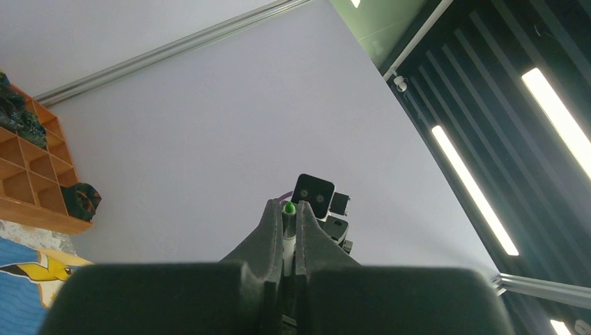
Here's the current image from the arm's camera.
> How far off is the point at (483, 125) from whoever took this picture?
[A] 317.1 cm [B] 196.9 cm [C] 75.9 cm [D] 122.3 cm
[B] 196.9 cm
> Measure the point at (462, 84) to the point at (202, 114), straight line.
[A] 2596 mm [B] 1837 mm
[B] 1837 mm
